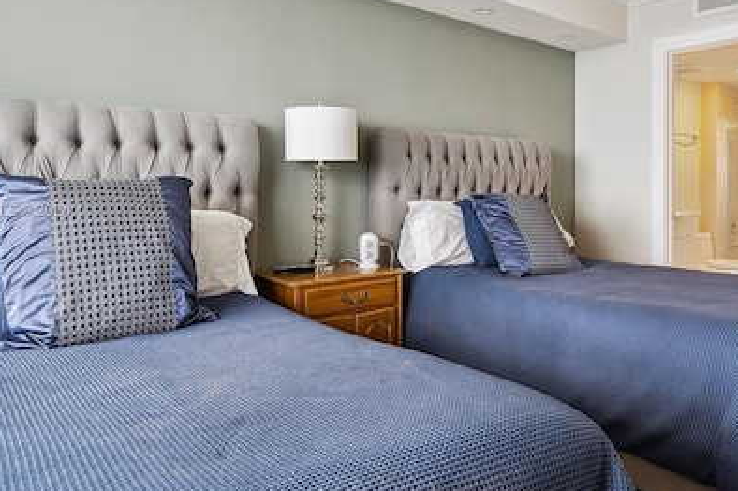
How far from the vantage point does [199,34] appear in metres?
2.69

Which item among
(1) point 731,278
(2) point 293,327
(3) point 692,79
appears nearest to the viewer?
(2) point 293,327

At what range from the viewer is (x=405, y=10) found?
11.1 ft

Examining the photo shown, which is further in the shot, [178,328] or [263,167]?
[263,167]

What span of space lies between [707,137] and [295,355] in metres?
6.51

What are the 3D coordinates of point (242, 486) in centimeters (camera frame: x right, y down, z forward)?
(-17, 33, 85)

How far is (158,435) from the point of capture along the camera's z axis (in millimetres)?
1043

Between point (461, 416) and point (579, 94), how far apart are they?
3914 millimetres

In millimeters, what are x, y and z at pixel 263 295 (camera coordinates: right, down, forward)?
(-483, 227, 2845)

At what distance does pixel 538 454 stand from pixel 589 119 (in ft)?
12.5

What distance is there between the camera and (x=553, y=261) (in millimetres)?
2873

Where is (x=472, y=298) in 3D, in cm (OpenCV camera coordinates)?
(48, 24, 264)

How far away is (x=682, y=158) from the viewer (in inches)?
238

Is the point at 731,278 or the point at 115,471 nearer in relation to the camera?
the point at 115,471

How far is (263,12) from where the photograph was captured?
9.42 ft

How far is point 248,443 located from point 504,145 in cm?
310

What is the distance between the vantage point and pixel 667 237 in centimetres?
391

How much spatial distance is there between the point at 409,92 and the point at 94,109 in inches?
68.3

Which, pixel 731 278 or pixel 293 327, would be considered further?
pixel 731 278

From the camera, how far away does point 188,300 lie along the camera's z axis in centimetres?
183

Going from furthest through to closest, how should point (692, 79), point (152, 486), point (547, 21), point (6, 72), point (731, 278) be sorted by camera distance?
1. point (692, 79)
2. point (547, 21)
3. point (731, 278)
4. point (6, 72)
5. point (152, 486)

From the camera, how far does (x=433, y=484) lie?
88cm

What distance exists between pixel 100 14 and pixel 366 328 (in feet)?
5.69
